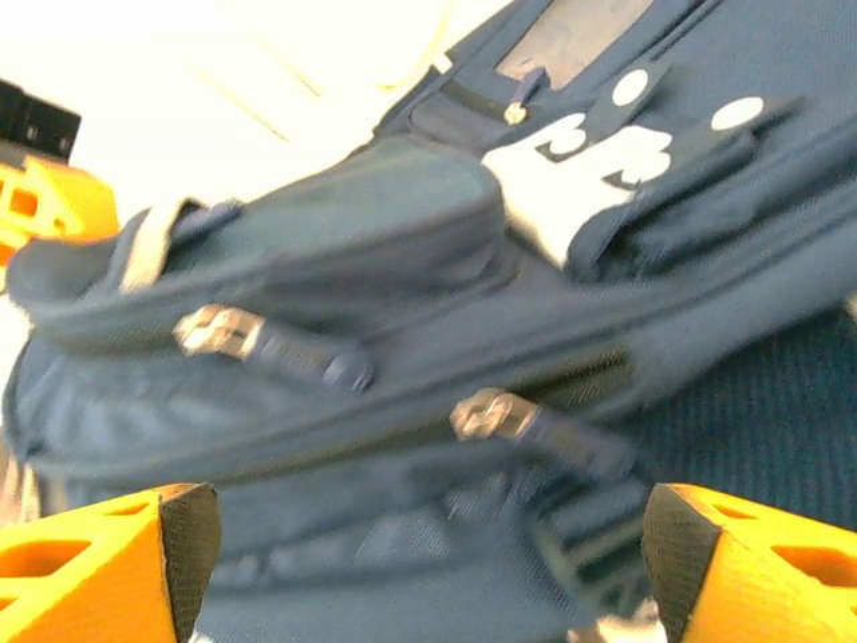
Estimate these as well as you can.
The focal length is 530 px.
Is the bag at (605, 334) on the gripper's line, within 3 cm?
Nope.
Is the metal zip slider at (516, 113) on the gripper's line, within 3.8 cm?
Nope.
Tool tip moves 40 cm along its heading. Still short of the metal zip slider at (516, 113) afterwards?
Nope.
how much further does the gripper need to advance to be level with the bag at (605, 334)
5.3 cm.
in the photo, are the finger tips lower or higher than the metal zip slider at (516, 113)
Lower.
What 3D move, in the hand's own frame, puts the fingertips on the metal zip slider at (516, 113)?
Right by 4.5 cm, up by 4.4 cm and forward by 23.2 cm.
